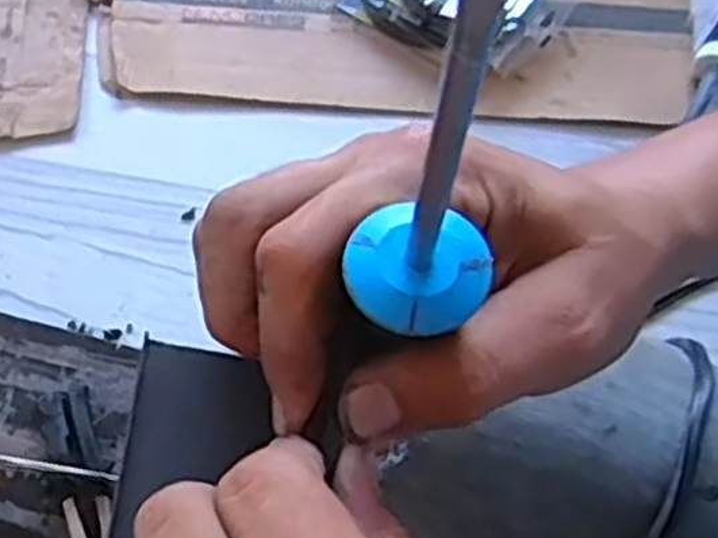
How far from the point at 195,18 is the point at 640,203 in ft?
2.606

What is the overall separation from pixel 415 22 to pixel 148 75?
0.274 metres

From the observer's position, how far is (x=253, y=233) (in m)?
0.218

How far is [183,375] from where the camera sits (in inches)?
9.27

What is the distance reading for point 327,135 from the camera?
0.955 meters

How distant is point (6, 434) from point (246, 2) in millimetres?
512

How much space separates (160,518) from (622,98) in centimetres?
89.4

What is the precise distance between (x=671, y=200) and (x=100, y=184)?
0.723 m

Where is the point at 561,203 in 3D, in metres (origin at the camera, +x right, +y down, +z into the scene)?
(0.047, -0.015, 0.236)

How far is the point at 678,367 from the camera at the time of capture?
463mm

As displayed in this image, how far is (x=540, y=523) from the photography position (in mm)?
422

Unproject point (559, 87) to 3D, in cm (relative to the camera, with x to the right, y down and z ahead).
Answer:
(19.1, -17.8, 99.0)

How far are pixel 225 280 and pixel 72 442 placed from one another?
2.031 feet

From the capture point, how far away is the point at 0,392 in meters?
0.803

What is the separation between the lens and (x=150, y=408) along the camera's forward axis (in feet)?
0.756

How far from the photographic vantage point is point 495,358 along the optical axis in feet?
0.702

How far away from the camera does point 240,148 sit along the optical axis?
3.057 feet

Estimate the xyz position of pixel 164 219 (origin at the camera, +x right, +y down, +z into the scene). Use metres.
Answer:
(-0.192, -0.049, 0.902)
